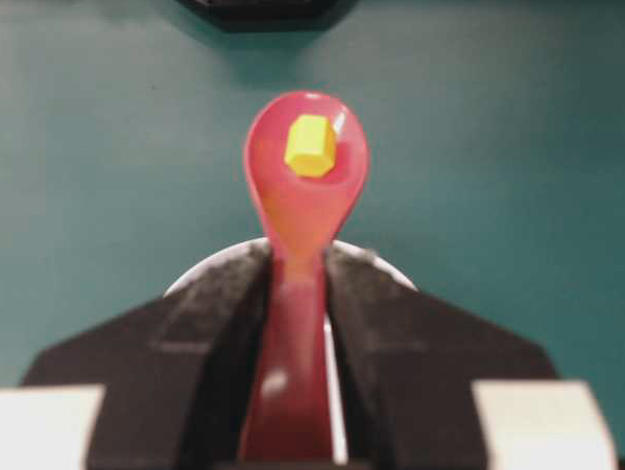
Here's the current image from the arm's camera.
Q: Is the surface at (35, 184) nearer the camera than the surface at (83, 39) is? Answer in JSON.
A: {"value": true}
Q: Depth reading at the surface at (164, 102) in centimetres? Answer in JSON.
A: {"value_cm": 55.1}
Q: Does the surface at (437, 31) sit beyond the 46 centimetres mark from the camera? Answer in JSON.
A: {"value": true}
Q: farther from camera: the surface at (115, 116) or the surface at (377, 252)? Answer in JSON.
A: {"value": "surface at (115, 116)"}
Q: Give me the depth of the surface at (429, 157). (in centimetres) Answer in JSON.
A: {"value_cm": 52.1}
Q: Any idea how far the surface at (115, 116) is from the surface at (437, 31) in centimetres? Answer in JSON.
A: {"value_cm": 29.9}
